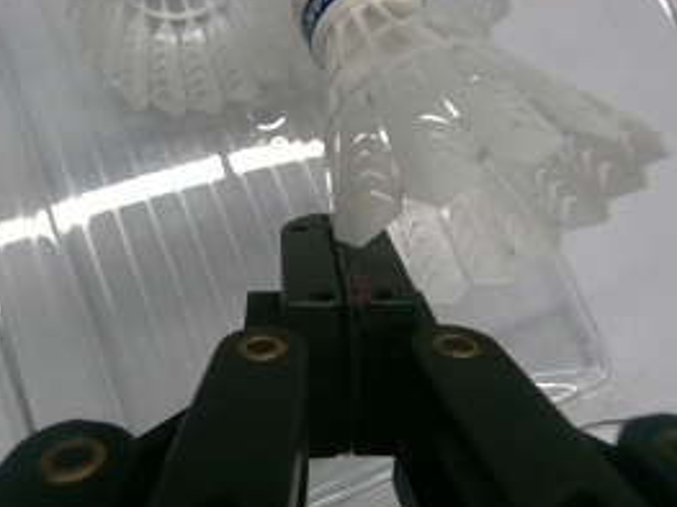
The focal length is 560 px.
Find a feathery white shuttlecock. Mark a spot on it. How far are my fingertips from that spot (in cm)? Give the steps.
Where the fingertips would meet: pixel (324, 272), depth ~ 10.8 cm
Feathery white shuttlecock: pixel (186, 45), depth ~ 18.3 cm
Ahead = object depth - fingertip depth = 18.3 - 10.8 = 7.5 cm
Right of the fingertips ~ -4.2 cm
Down from the fingertips ~ -7.8 cm
Straight-line distance = sqrt(ahead**2 + right**2 + down**2) = sqrt(7.5**2 + (-4.2)**2 + (-7.8)**2) = 11.6 cm
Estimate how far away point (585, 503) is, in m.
0.055
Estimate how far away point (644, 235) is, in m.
0.198
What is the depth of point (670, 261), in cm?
19.7
